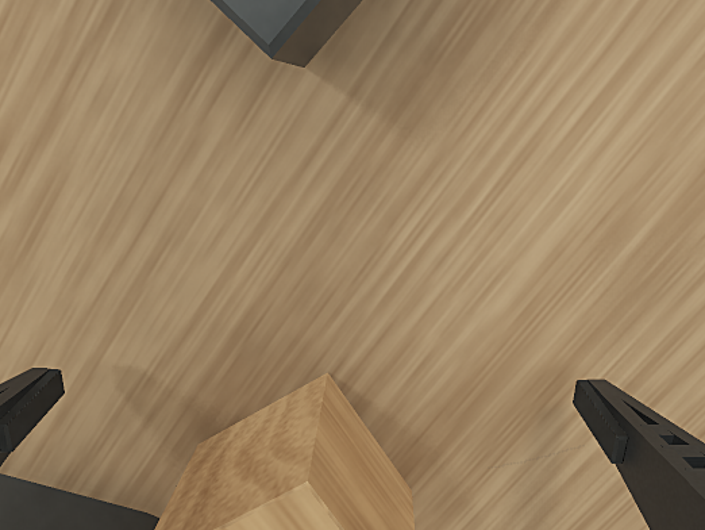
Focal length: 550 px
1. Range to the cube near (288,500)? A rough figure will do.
Close to 4 inches.
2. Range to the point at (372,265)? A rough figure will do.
Close to 5 inches.
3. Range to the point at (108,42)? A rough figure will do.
Close to 4 inches.
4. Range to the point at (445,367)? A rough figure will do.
Close to 5 inches.
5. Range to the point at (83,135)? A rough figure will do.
Close to 5 inches.
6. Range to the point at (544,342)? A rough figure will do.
Close to 5 inches.
